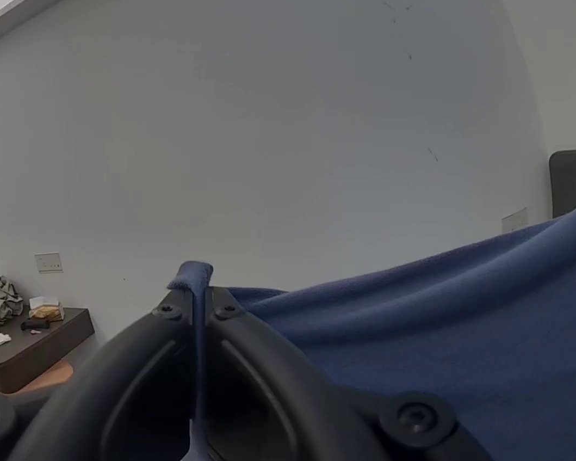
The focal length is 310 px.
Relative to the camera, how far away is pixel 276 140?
1140mm

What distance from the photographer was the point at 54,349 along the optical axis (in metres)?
1.004

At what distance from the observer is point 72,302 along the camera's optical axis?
128.0 centimetres

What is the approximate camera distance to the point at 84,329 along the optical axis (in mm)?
1226

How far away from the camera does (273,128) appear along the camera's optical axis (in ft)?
3.708

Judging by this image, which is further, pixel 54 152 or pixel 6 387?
pixel 54 152

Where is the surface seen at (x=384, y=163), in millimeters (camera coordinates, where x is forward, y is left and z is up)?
(1168, -384, 239)

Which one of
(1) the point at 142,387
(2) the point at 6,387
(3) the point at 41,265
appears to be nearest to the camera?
(1) the point at 142,387

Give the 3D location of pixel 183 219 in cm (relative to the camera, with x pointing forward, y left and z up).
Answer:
(119.5, 41.8, 3.9)

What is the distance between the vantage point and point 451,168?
1179 millimetres

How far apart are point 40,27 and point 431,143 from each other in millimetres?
1982

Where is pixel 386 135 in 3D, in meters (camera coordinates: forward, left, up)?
(1.146, -0.398, 0.344)

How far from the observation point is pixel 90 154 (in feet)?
3.704

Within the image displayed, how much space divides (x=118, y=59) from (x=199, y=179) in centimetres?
66.5

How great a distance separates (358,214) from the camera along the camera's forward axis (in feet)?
3.948

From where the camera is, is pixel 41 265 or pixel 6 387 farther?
pixel 41 265

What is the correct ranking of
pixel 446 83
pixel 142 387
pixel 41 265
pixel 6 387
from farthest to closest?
pixel 41 265
pixel 446 83
pixel 6 387
pixel 142 387

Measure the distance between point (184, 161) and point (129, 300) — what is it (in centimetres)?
69.1

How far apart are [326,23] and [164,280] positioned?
1263 mm

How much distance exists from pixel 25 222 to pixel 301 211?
4.505 ft

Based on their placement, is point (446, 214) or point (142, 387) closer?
point (142, 387)

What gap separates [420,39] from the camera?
3.511 feet

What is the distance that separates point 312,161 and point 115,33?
1044 mm
